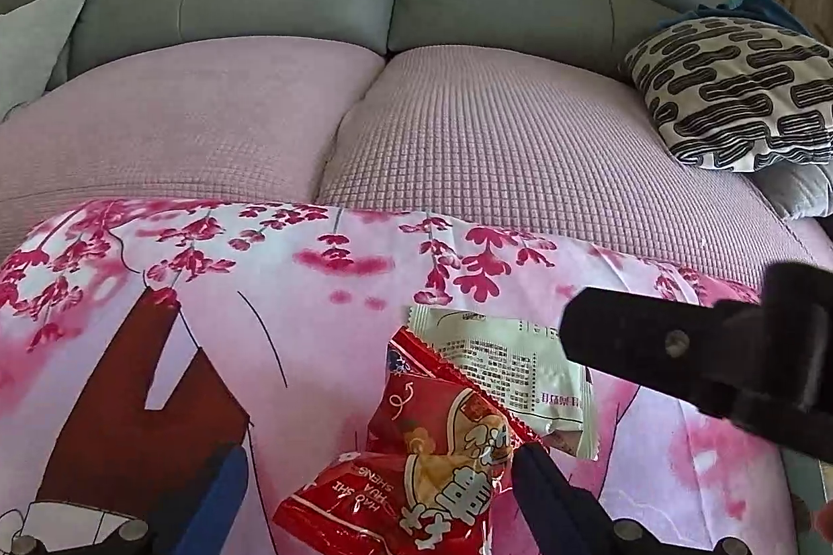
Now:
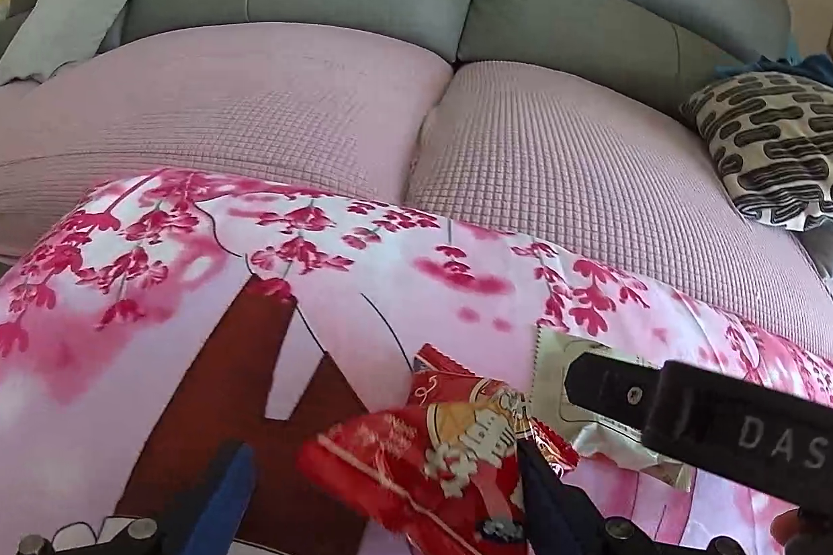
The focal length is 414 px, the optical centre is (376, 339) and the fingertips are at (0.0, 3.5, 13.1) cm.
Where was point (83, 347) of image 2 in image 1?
[17, 368]
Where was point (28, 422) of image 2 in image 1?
out of view
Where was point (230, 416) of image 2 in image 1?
[120, 411]
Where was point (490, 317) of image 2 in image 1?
[363, 297]
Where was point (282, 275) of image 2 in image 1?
[171, 284]
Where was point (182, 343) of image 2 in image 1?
[88, 354]
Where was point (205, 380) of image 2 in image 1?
[102, 384]
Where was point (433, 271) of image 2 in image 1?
[312, 260]
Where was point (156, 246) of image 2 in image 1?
[75, 274]
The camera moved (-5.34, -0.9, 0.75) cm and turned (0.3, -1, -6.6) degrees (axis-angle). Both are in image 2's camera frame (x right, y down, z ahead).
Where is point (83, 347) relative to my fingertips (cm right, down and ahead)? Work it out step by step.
In image 1: (17, 368)
Lens distortion: too large to triangulate
Depth by eye ≈ 14.5 cm
Right of the camera ≈ -12.6 cm
Down from the camera ≈ 0.3 cm
Offset = (right, down, depth) − fingertips = (-12.6, 0.3, 14.5) − (0.0, 3.5, 13.1) = (-12.6, -3.2, 1.4) cm
Between the fingers? no
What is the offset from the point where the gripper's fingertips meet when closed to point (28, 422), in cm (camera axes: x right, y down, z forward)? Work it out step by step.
In image 1: out of view, so can't triangulate
Depth by eye ≈ 12.0 cm
Right of the camera ≈ -14.0 cm
Down from the camera ≈ 3.4 cm
Offset = (right, down, depth) − fingertips = (-14.0, 3.4, 12.0) − (0.0, 3.5, 13.1) = (-14.0, -0.1, -1.1) cm
Between the fingers? no
